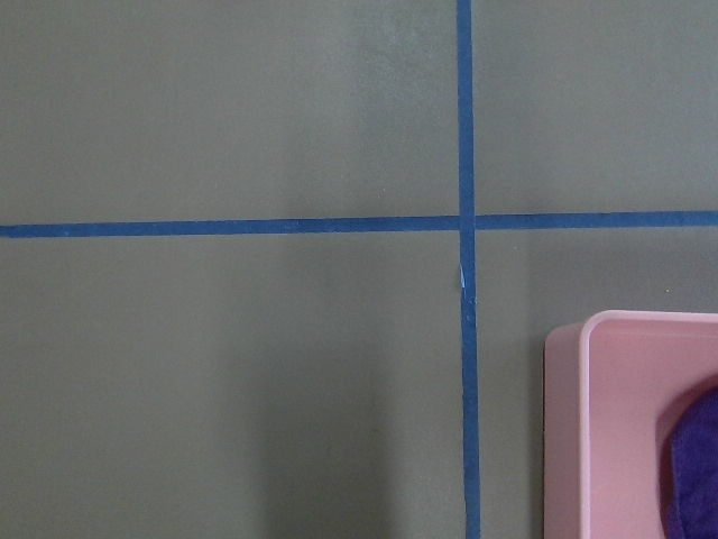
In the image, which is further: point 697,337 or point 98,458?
point 98,458

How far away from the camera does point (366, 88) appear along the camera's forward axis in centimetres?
37.3

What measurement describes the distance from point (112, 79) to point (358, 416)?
0.309 metres

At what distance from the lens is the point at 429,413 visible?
348 mm

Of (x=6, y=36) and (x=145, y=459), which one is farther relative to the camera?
(x=6, y=36)

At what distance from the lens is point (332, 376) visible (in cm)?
35.6

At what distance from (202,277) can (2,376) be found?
6.54 inches

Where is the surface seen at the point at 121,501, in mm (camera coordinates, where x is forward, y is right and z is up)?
(362, -167, -163)

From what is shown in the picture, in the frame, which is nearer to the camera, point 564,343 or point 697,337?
point 564,343

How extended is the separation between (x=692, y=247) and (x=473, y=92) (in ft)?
0.588

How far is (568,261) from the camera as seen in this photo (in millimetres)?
349

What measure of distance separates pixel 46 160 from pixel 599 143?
40.3 cm

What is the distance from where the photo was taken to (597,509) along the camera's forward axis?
329mm

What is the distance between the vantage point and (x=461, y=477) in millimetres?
342

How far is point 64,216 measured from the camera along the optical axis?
386 mm

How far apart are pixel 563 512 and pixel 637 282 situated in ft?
0.515

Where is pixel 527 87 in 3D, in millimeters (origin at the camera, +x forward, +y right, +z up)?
(363, 117, 126)

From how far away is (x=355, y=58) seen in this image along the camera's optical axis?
37.6cm

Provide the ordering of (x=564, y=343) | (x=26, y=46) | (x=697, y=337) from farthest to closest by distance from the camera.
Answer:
(x=26, y=46)
(x=697, y=337)
(x=564, y=343)

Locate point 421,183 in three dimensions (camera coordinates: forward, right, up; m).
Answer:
(0.363, 0.043, 0.059)

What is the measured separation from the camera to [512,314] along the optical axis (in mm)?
349

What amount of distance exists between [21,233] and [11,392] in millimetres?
118

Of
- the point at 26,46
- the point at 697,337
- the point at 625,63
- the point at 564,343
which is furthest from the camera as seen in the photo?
the point at 26,46
